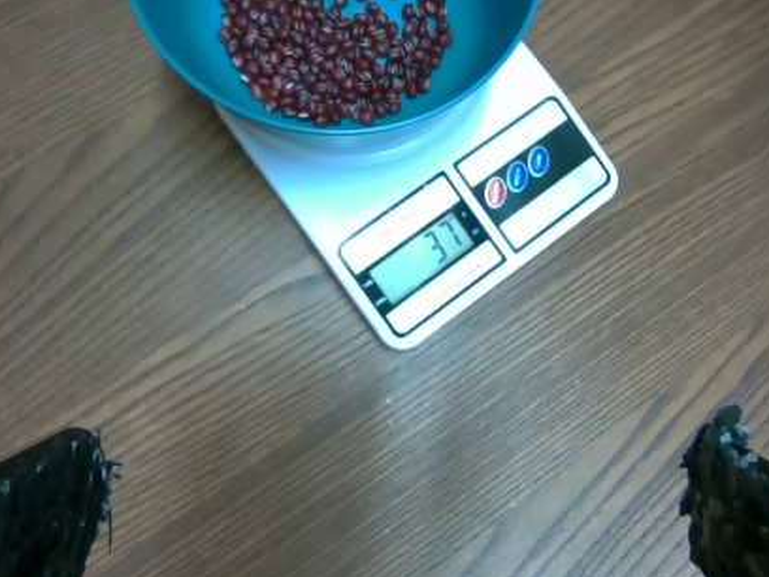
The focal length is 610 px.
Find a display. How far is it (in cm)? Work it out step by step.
Location: (432, 249)
Endpoints: (381, 287), (464, 228)
Apparent span = √((464 - 381)² + (287 - 228)²) = 102 px
Actual span ≈ 5.1 cm
Depth = focal length · actual span / apparent span = 610 · 5.1 / 102 = 30.5 cm
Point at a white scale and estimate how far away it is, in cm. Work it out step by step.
Location: (428, 202)
Endpoints: (307, 234), (542, 66)
Apparent span = √((542 - 307)² + (234 - 66)²) = 289 px
Actual span ≈ 15.1 cm
Depth = focal length · actual span / apparent span = 610 · 15.1 / 289 = 31.9 cm
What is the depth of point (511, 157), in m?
0.315
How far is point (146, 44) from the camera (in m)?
0.331
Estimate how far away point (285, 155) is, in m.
0.299
